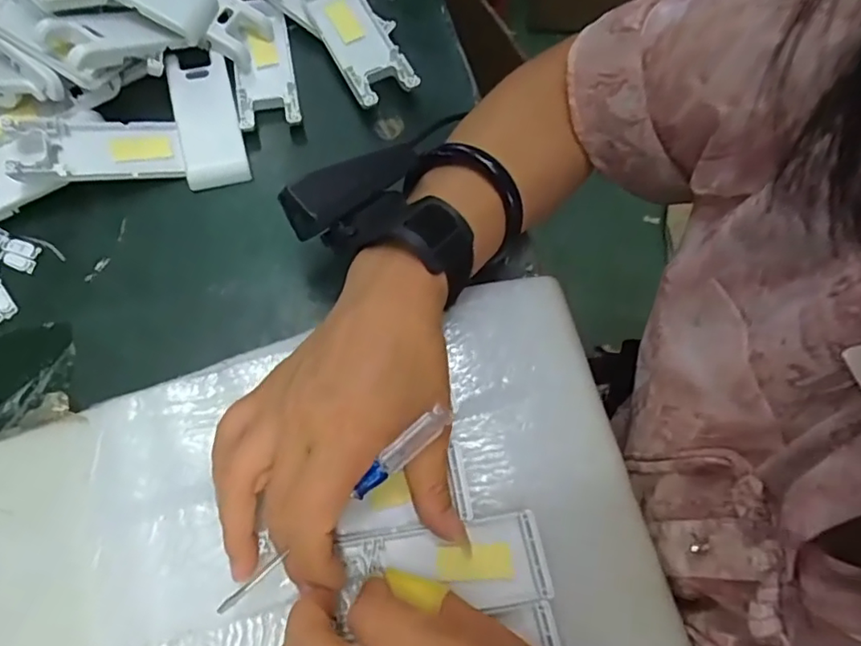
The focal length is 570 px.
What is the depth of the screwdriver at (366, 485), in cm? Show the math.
Opposite edges: (221, 613), (445, 408)
Actual size parallel to the image plane ~ 12.9 cm
Apparent size = sqrt((445 - 221)**2 + (613 - 408)**2) = 304 px
Distance from the camera = focal length * actual size / apparent size = 570 * 12.9 / 304 = 24.2 cm
